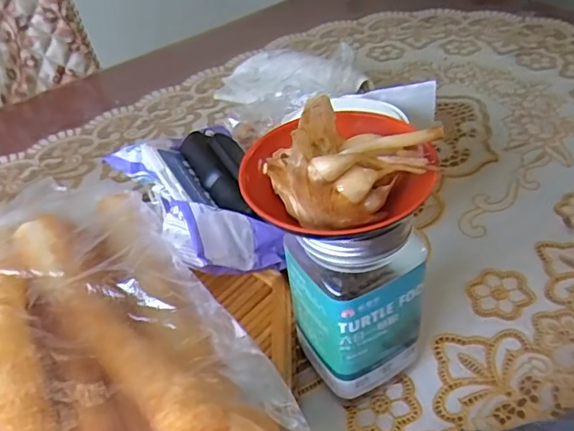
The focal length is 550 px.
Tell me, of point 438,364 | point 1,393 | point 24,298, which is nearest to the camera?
point 1,393

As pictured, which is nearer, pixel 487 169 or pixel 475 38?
pixel 487 169

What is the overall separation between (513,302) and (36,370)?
12.57 inches

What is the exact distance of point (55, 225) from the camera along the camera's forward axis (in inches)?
15.77

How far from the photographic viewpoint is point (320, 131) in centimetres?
26.2

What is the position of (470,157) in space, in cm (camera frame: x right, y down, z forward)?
(17.9, -5.6, 52.5)

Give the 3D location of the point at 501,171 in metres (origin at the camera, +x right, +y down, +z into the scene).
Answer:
(0.203, -0.042, 0.506)

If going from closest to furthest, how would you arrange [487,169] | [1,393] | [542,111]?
[1,393], [487,169], [542,111]

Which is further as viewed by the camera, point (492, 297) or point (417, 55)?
point (417, 55)

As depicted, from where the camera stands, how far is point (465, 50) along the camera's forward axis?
683 millimetres

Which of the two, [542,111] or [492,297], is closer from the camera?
[492,297]

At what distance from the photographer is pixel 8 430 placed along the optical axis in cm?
27.3

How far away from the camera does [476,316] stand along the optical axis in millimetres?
396

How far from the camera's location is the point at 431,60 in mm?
670

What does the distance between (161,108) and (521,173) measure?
1.339ft

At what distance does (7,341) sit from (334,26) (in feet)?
2.041

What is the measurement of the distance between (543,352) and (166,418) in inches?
9.99

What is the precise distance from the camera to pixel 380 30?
2.471ft

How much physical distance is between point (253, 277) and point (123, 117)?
1.064 ft

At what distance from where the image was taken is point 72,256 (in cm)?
37.0

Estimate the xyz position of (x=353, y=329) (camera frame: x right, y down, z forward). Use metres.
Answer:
(0.036, 0.061, 0.293)

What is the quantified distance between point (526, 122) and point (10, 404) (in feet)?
1.698

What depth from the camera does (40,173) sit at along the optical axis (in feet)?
1.914
